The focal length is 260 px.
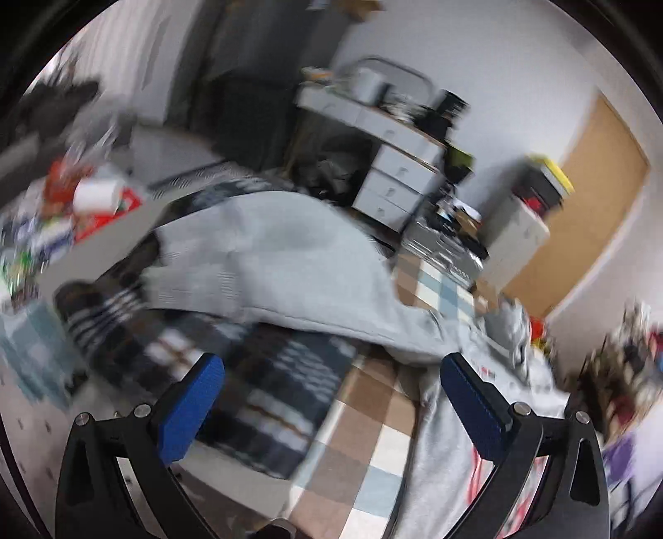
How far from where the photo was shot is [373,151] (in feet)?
4.56

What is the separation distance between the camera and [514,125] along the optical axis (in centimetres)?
116.2

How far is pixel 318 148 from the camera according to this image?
67.66 inches

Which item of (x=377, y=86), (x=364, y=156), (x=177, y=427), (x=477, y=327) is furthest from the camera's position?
(x=364, y=156)

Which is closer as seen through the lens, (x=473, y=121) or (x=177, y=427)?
(x=177, y=427)

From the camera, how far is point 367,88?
3.539 feet

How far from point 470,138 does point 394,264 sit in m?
1.50

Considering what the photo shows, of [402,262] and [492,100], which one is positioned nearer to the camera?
[402,262]

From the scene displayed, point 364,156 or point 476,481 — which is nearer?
point 476,481

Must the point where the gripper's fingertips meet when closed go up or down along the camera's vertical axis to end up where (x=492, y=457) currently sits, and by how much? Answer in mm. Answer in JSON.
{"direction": "down", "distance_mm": 21}

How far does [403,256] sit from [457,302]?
0.570 ft

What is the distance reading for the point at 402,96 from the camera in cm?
121.1

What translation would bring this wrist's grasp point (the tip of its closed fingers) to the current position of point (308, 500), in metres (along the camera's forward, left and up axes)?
(0.048, 0.022, -0.171)

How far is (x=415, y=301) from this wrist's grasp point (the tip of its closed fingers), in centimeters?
38.6

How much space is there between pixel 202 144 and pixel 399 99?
4.879 ft

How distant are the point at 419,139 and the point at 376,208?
0.50 m

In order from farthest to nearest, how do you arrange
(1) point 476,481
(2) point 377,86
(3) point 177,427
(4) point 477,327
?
(2) point 377,86 > (4) point 477,327 > (1) point 476,481 > (3) point 177,427

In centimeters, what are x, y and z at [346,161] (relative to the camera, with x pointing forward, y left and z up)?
(152.3, -9.8, 79.0)

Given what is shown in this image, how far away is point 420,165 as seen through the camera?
1245 millimetres

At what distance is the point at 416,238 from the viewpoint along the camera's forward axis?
1.26m

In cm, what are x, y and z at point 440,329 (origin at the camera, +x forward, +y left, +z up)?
(40.5, -18.6, -7.7)

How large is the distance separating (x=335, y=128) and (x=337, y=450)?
6.233ft

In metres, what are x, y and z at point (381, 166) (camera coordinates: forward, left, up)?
(1.319, -0.280, 0.663)

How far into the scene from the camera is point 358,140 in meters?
1.58

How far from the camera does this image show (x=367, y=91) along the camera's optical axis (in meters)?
1.09

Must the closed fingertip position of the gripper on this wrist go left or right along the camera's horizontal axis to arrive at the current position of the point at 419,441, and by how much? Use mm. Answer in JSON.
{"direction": "right", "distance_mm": 111}

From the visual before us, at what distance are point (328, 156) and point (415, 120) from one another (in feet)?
1.98
